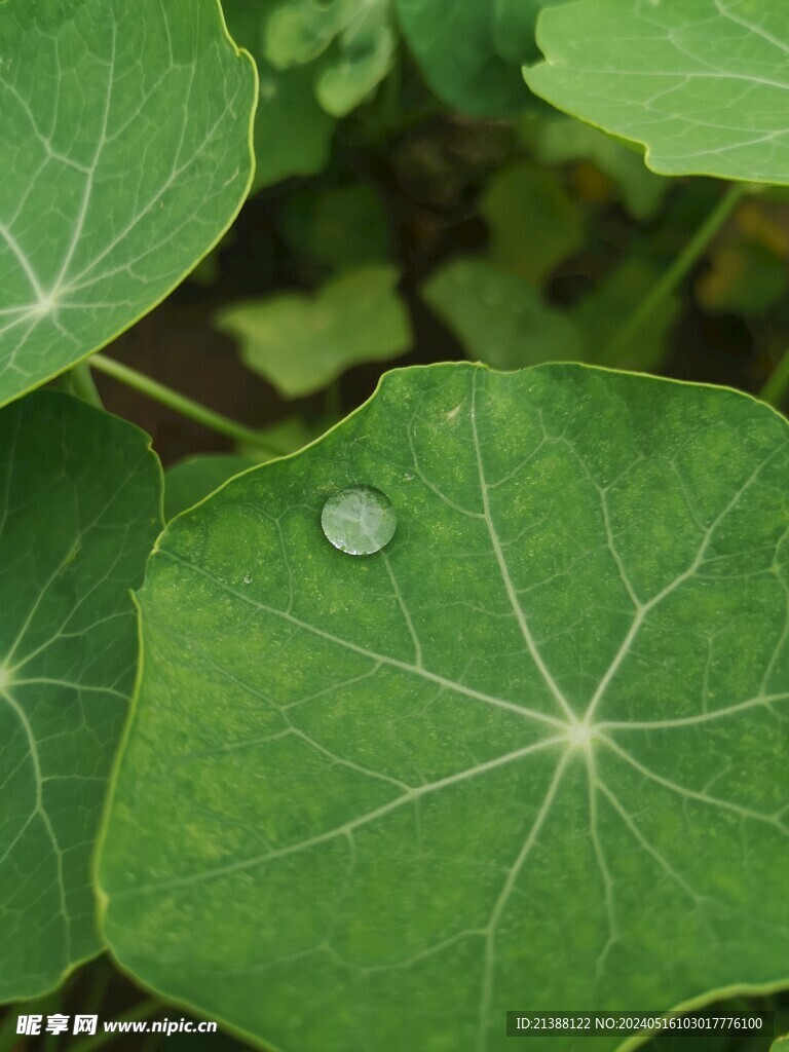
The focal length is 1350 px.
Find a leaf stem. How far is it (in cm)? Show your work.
Pixel: (183, 403)
Edges: (90, 359), (279, 453)
Span in the image = √((279 − 90)² + (453 − 359)²) = 211 px
Real span ≈ 2.4 cm
Distance from the camera = focal length × real span ÷ span in the image = 1350 × 2.4 ÷ 211 = 15.4 cm
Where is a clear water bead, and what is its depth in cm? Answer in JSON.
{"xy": [359, 520], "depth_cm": 11.7}
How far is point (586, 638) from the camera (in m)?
0.118
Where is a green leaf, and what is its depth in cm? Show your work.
Pixel: (322, 331)
Edges: (242, 349), (404, 309)
Span in the image = √((404 − 242)² + (349 − 309)²) = 167 px
Real span ≈ 2.2 cm
Distance from the camera = focal length × real span ÷ span in the image = 1350 × 2.2 ÷ 167 = 17.8 cm
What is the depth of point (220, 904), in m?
0.110
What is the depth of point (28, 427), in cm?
13.6
